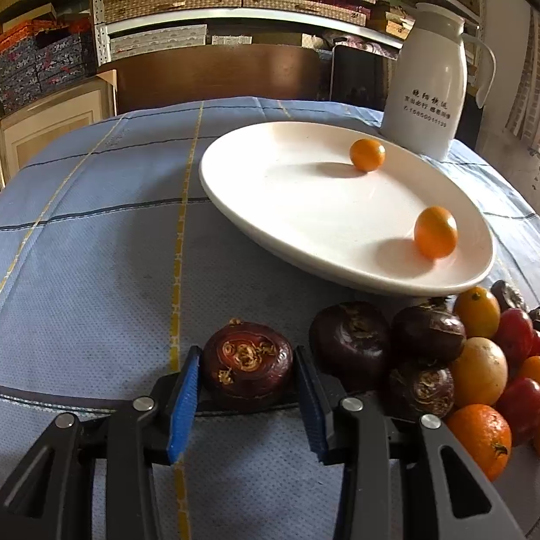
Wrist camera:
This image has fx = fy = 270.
Guess how far the white plate seen at <285, 182> is from the lens. Give it in inches. Round it. Number only. 9
camera to the dark brown fruit seen at <247, 359> distance pls
Give it in inches. Round it. Number only. 4
Measure the straight-line distance from the dark brown fruit seen at <247, 359> to the white plate seen at <285, 182>. Give it in inches. Round it. Number only. 7
With the gripper opened to 2 inches, will the dark brown fruit seen at <247, 359> fit between the fingers? Yes
